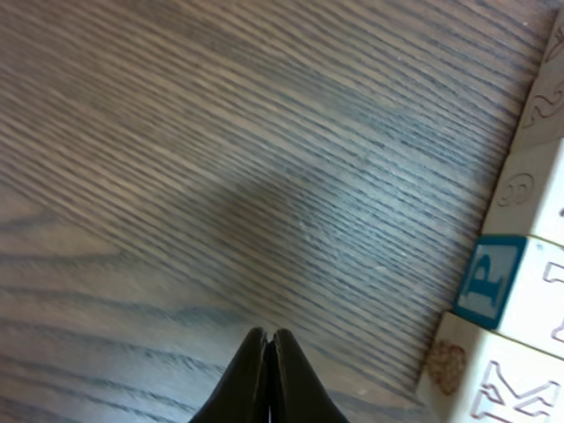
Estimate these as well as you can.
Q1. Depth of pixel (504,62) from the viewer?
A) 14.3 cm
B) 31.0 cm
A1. A

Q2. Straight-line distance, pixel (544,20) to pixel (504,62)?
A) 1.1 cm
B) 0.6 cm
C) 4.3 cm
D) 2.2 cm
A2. D

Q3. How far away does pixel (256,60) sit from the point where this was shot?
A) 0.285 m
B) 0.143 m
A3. B

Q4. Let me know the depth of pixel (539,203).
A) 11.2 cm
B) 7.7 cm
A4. A

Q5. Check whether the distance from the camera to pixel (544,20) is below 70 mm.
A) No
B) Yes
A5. A

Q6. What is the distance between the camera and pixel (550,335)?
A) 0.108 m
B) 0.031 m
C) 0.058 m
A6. A

